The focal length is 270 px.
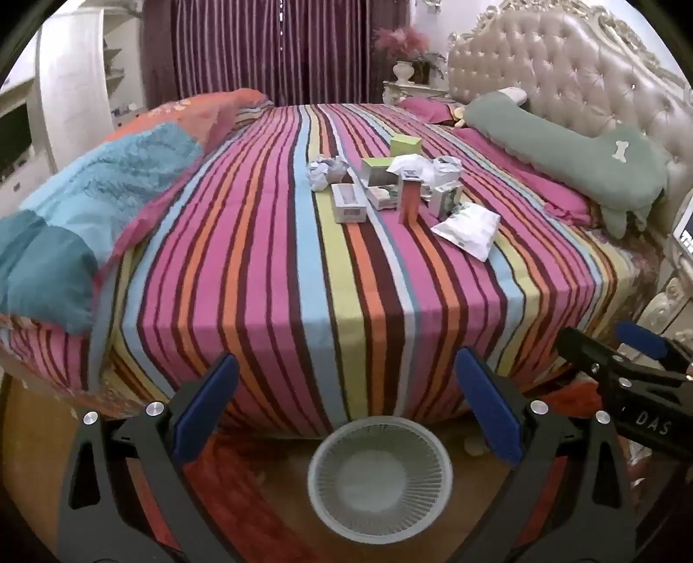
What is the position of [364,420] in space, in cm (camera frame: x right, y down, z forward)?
(3.3, 25.3, 43.8)

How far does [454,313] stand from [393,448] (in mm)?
411

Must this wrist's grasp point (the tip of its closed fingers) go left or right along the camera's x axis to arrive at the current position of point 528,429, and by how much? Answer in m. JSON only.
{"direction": "right", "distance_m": 0.055}

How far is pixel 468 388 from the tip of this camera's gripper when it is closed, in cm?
6.2

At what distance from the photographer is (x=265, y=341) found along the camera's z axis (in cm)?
29.7

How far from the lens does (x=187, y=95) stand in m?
2.034

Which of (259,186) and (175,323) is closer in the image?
(175,323)

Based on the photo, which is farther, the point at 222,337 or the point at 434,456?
the point at 434,456

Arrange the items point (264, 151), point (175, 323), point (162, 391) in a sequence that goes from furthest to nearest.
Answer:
point (264, 151), point (162, 391), point (175, 323)

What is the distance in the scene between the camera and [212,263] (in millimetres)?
344

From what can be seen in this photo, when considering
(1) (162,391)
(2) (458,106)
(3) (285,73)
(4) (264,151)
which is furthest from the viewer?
(3) (285,73)

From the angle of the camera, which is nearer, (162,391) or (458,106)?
(162,391)

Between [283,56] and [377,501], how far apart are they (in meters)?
3.355

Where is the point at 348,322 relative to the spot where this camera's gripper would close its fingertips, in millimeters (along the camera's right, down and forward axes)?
(3, 12, 170)

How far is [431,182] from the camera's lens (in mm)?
442

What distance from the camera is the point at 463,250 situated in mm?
368

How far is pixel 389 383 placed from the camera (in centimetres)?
36.5

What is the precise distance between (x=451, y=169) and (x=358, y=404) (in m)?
0.468

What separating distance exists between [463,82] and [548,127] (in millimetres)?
1044

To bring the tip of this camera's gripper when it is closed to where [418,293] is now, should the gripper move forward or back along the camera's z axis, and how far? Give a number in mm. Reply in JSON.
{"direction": "forward", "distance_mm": 190}

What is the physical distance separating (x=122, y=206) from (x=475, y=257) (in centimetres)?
58.3

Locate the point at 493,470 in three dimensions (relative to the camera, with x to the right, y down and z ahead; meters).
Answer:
(0.408, 0.526, 0.518)

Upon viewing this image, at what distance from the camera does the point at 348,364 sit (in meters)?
0.328

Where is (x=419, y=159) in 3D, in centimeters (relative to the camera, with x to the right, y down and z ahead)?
(13.7, -22.7, 44.8)

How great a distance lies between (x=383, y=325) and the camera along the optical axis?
1.002ft

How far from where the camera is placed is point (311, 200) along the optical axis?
18.12 inches

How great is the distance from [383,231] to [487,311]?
19.2 centimetres
